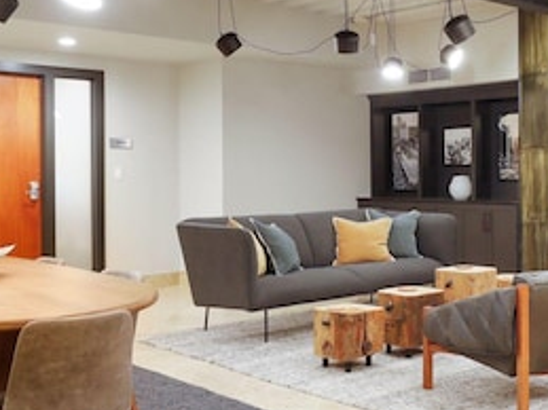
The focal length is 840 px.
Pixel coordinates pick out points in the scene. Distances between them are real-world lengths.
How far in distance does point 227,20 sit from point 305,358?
3.83 meters

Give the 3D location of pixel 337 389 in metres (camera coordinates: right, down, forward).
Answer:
(0.36, 1.04, 4.71)

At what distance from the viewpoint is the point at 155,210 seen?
30.2 ft

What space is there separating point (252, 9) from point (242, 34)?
30cm

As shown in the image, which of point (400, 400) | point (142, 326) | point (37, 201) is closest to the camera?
point (400, 400)

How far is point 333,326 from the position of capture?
5071 mm

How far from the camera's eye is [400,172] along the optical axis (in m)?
9.91

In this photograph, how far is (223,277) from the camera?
6.07m

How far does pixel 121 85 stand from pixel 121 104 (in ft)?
0.65

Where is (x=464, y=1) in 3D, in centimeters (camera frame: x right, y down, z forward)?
(193, -208, 826)

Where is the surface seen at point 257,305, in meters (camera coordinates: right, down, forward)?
(-0.11, 0.70, 5.93)

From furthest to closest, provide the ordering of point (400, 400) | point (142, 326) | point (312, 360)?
point (142, 326), point (312, 360), point (400, 400)

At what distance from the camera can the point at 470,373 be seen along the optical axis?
4.90 metres

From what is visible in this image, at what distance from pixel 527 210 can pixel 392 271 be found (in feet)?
6.78

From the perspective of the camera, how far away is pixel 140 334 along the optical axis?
256 inches

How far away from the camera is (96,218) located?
881cm

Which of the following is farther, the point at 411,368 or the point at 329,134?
the point at 329,134

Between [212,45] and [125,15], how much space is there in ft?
3.21

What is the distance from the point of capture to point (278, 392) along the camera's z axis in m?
4.75

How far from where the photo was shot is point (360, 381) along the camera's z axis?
15.9 feet

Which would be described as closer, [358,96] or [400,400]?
[400,400]

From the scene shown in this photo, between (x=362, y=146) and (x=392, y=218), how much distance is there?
2.93 m

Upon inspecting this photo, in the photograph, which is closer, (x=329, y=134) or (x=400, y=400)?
(x=400, y=400)
